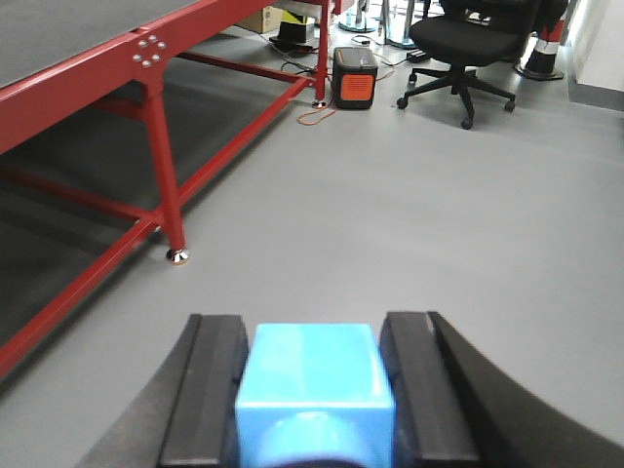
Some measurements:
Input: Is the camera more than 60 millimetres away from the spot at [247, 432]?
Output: Yes
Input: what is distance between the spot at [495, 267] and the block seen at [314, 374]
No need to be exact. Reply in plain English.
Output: The spot at [495, 267] and the block seen at [314, 374] sit about 170 centimetres from each other.
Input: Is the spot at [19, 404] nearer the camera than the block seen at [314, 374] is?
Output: No
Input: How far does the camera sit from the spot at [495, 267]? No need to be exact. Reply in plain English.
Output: Along the camera's viewing axis, the spot at [495, 267] is 167 centimetres out.
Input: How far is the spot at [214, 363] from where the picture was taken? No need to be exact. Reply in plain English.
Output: Along the camera's viewing axis, the spot at [214, 363] is 10 centimetres out.
